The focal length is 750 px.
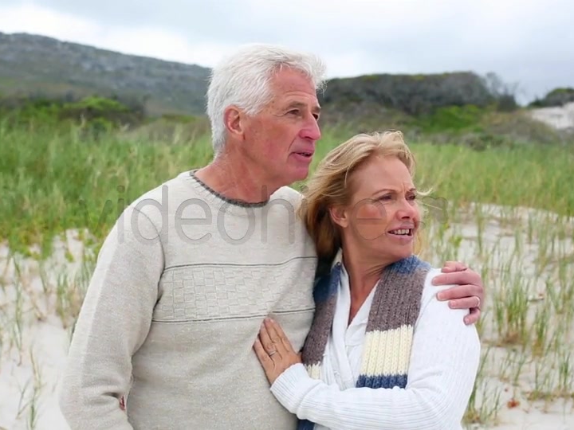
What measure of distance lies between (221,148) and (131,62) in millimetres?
19596

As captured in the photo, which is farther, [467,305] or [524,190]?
[524,190]

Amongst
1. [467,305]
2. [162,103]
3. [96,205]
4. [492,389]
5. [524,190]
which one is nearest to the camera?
[467,305]

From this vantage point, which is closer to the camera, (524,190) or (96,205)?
(96,205)

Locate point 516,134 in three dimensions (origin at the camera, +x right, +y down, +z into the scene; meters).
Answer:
(4.81, -1.68, 16.01)

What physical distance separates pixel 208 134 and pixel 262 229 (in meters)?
7.57

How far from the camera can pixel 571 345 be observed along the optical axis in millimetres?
4404

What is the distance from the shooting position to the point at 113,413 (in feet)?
7.12

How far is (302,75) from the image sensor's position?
2446 mm

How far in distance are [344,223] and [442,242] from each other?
3.02 m

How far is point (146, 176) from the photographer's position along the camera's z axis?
6.16m

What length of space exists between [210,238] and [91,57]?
63.3ft

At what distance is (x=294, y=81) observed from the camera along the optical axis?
95.1 inches

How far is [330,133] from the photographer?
32.6 feet

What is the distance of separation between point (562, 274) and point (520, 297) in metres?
0.57

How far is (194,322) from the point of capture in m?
2.30

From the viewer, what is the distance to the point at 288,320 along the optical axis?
2460mm

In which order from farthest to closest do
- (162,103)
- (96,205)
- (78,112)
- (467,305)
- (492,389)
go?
(162,103) > (78,112) > (96,205) > (492,389) > (467,305)

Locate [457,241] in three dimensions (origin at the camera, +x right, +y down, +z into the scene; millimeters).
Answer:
(1210, 190, 5411)

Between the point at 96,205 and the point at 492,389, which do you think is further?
the point at 96,205

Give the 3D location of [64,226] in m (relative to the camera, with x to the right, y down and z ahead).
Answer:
(-1.54, 0.08, 5.19)

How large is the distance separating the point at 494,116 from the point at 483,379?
15.3 metres

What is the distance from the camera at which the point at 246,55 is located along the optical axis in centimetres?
239
